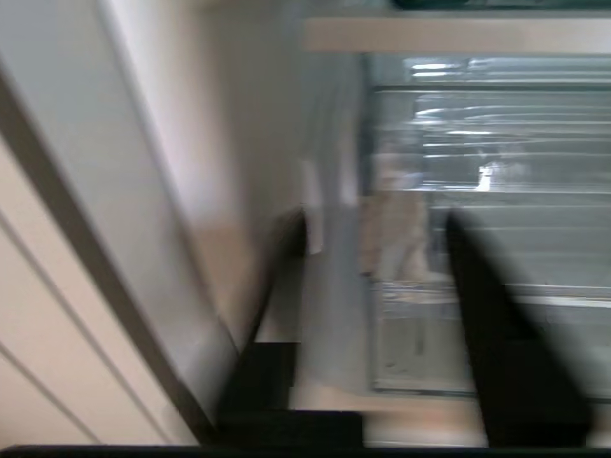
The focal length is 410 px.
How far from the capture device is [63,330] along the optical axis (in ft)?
0.74

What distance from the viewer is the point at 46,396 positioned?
0.913 feet

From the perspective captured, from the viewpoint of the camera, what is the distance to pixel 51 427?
30.6 cm

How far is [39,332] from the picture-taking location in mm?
229

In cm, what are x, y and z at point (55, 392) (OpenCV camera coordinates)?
(-15.6, 10.3, 27.3)

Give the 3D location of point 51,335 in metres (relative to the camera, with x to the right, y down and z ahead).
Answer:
(-0.133, 0.056, 0.230)

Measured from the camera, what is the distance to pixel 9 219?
0.17 metres

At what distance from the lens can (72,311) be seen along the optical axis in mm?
215

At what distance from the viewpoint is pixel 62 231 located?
0.18m

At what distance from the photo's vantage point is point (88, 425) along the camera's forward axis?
0.30 m

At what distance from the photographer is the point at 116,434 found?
305mm

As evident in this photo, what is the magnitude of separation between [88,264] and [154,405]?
0.417 feet

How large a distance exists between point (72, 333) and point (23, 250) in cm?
6.3

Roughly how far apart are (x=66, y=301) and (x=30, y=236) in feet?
0.14

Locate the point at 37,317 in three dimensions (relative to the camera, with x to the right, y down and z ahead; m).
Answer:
(-0.134, 0.045, 0.219)
